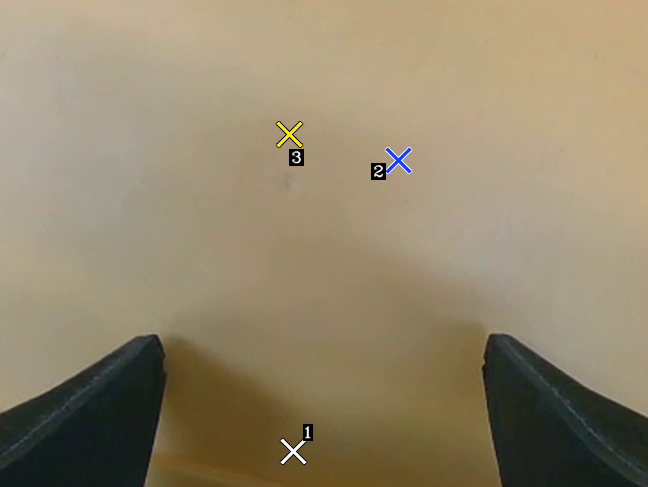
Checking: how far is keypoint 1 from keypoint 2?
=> 69 millimetres
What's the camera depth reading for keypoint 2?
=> 153 millimetres
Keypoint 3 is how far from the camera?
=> 153 millimetres
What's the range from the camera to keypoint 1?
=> 153 millimetres
